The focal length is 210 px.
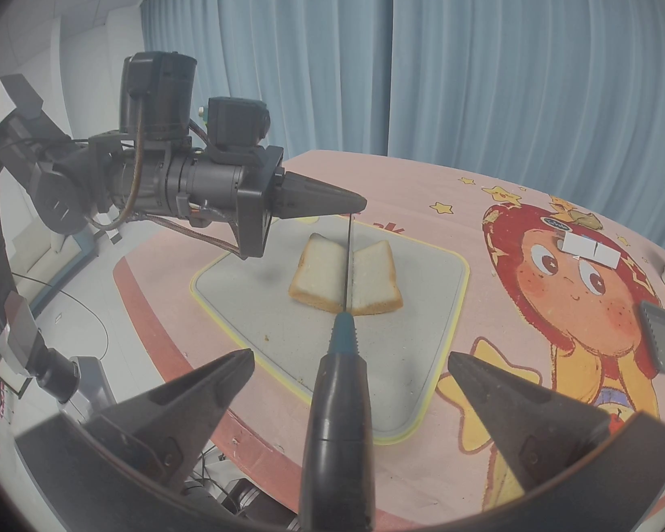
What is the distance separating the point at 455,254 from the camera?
0.213 metres

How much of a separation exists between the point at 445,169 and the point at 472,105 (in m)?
0.586

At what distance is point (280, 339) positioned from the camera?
16.4 centimetres

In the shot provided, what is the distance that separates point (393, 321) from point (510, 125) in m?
1.003

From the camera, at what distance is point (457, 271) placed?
0.195 m

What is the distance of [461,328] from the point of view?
0.153 m

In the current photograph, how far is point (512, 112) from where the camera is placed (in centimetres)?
52.9

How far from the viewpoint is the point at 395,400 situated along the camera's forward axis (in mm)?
122

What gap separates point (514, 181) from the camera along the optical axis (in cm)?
67.7

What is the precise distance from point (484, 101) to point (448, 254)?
0.870 metres

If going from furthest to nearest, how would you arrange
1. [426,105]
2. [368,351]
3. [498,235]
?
1. [426,105]
2. [498,235]
3. [368,351]

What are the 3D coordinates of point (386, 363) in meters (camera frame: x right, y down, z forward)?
(0.037, 0.071, 0.141)

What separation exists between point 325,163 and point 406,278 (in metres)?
0.398

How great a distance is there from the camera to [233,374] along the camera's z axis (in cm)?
8.2

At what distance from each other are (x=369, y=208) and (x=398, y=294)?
0.175 metres

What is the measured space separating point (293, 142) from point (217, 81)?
88.4cm

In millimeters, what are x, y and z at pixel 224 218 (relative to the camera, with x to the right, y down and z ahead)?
(-77, -33, 138)

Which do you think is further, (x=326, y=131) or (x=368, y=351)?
(x=326, y=131)

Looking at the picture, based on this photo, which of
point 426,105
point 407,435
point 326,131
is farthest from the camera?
point 326,131

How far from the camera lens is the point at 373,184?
0.365 meters

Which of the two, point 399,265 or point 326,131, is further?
point 326,131

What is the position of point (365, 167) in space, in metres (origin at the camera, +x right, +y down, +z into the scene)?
(0.072, -0.220, 0.437)

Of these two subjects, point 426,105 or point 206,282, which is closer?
point 206,282
